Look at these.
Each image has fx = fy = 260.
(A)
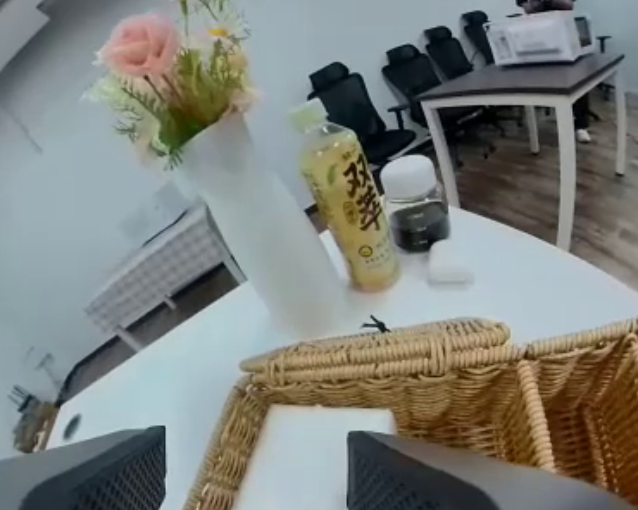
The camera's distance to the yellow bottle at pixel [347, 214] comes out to 24.5 centimeters.
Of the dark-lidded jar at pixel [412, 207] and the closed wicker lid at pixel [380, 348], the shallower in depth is the closed wicker lid.
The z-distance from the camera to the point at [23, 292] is 155.9 centimeters.
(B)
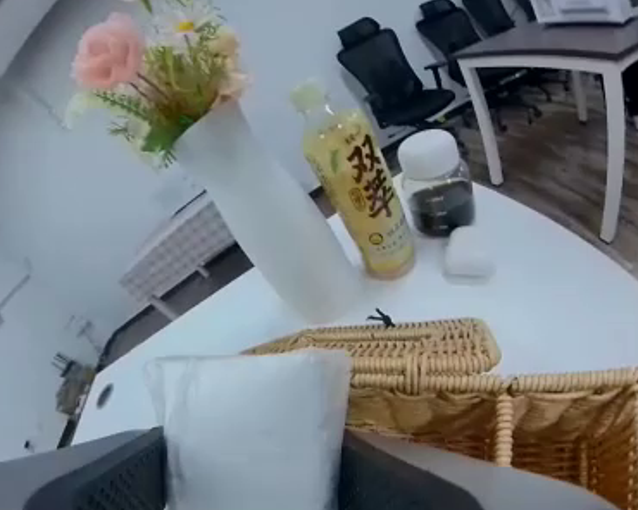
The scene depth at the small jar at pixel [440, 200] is 26.8 centimeters.
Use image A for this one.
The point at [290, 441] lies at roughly 13.6 centimeters from the camera.
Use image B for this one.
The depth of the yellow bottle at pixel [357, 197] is 22.8 centimeters.
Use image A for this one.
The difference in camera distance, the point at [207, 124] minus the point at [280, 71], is -183.9 centimeters.
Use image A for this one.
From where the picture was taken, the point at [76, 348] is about 196.5 centimeters away.
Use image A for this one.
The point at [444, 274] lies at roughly 26.5 centimeters from the camera.
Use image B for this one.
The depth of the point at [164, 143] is 16.5 centimeters.
